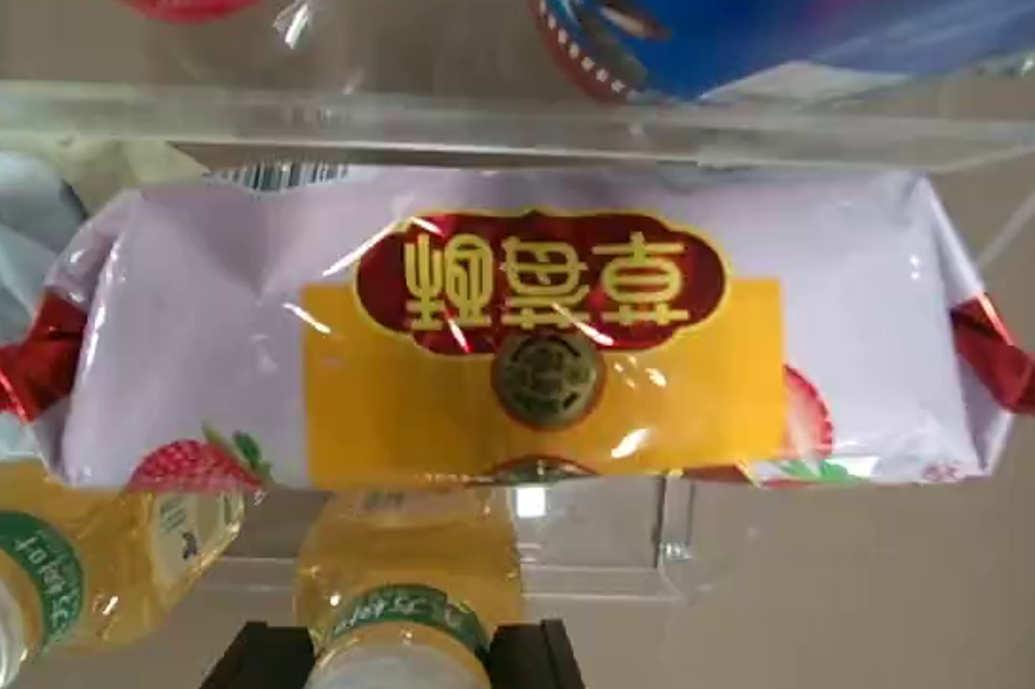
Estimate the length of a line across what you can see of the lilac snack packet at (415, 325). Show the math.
Actual span ≈ 17.1 cm
Opposite edges: (32, 331), (997, 318)
Apparent span = √((997 - 32)² + (331 - 318)²) = 965 px
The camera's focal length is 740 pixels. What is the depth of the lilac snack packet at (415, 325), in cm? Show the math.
Distance from the camera = focal length × actual span / apparent span = 740 × 17.1 / 965 = 13.1 cm
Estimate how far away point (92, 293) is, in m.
0.13
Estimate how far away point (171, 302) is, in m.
0.12
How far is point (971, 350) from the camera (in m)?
0.13
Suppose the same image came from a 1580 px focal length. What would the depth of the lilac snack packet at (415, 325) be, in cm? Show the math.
Distance from the camera = focal length × actual span / apparent span = 1580 × 17.1 / 965 = 28.0 cm
